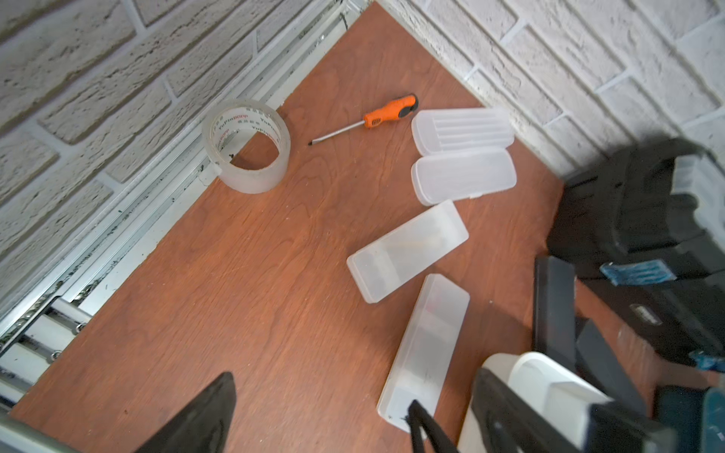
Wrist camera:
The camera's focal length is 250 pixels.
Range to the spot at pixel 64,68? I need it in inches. 7.4 inches
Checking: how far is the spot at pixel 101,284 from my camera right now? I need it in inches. 11.4 inches
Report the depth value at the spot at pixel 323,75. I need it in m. 0.404 meters
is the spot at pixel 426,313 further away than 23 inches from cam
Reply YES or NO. NO
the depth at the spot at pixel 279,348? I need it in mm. 313 millimeters
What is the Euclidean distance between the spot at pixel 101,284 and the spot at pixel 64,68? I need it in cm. 21.1 centimeters
